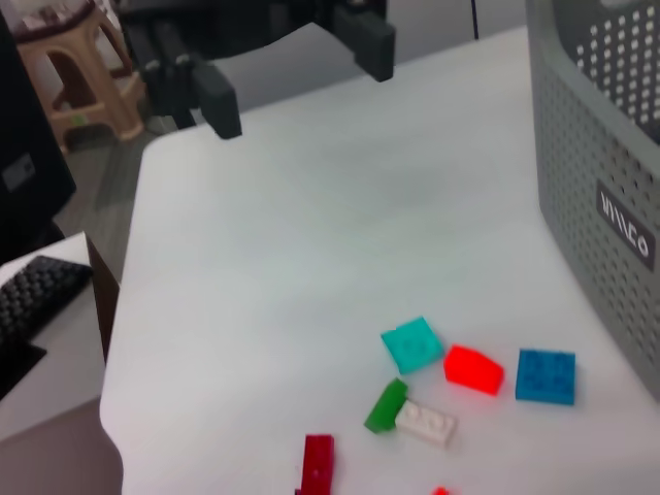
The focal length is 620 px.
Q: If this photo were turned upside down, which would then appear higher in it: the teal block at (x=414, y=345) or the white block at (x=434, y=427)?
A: the white block
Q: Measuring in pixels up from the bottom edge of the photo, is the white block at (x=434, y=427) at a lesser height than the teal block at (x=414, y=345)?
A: yes
